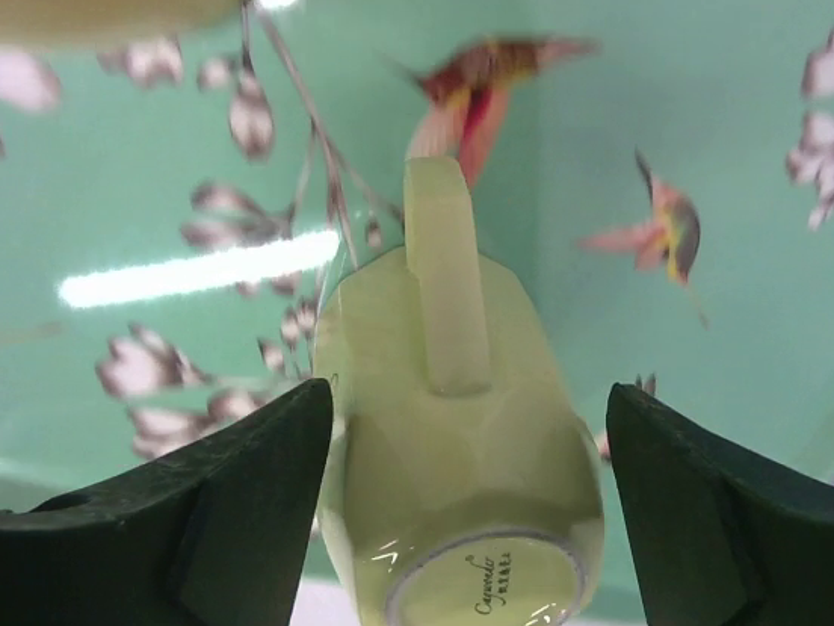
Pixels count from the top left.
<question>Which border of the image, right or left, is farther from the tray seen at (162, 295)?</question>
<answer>right</answer>
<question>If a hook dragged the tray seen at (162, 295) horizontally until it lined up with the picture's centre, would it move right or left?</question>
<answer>right</answer>
